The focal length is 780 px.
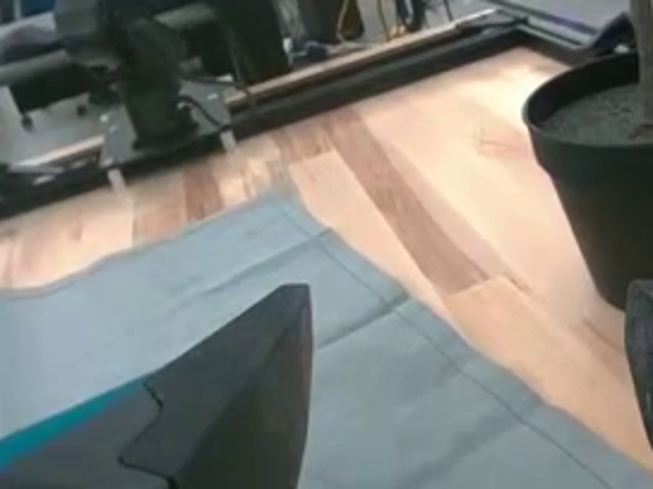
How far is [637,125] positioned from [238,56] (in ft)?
2.83

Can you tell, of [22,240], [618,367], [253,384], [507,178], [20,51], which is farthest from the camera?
[20,51]

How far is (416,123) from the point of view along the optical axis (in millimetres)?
666

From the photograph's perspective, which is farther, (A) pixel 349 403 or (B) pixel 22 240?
(B) pixel 22 240

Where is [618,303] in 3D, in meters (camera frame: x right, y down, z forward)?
(0.142, 0.028, 0.371)

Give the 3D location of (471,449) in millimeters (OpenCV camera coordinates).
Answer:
(60, 83, 322)

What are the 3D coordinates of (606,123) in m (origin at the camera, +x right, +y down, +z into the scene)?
(0.133, -0.058, 0.357)

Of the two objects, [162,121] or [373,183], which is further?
[162,121]

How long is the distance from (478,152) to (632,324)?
1.592 ft

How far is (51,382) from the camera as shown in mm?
464

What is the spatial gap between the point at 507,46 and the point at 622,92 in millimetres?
420

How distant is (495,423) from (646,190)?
0.12 metres

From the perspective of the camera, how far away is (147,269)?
0.56 metres

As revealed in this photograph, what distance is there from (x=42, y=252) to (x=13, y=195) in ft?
0.42

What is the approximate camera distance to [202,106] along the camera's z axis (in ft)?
2.49

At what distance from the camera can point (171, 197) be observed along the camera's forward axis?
2.205ft

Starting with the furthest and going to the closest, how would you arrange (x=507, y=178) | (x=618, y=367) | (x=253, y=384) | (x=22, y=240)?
(x=22, y=240) > (x=507, y=178) > (x=618, y=367) > (x=253, y=384)

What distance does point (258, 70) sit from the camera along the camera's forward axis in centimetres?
116.0

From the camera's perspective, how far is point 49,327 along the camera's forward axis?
0.52 meters

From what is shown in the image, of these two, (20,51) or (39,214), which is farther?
(20,51)

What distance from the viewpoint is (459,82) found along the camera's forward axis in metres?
0.72

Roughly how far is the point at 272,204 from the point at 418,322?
216 mm

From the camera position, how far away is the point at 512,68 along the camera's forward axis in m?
0.72
